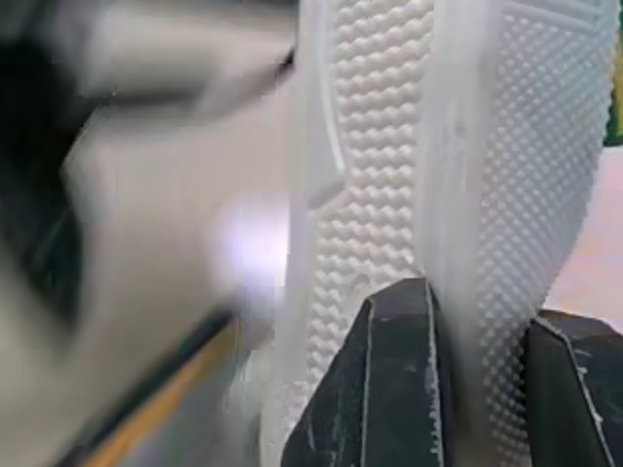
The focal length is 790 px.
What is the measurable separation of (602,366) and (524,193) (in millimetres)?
27

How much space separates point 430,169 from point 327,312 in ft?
0.088

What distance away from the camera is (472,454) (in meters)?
0.090

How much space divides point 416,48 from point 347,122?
0.58 inches

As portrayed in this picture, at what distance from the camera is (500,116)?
95 millimetres

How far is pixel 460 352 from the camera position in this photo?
8.9cm

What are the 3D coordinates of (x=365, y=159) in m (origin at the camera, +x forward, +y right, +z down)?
(0.107, 0.007, -0.010)

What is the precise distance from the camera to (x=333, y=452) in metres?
0.066

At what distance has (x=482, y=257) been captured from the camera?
0.090 metres

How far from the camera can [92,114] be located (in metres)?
0.260

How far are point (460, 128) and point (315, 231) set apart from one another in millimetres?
29

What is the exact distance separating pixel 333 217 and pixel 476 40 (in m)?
0.032

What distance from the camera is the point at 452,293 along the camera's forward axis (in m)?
0.090

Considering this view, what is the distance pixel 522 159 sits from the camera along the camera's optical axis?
94 millimetres

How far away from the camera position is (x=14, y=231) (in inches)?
9.63

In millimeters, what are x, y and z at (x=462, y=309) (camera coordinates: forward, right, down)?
(89, 18, 9)

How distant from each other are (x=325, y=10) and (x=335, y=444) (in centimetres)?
6.7

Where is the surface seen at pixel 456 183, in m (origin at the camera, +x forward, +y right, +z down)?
(0.094, 0.018, -0.006)
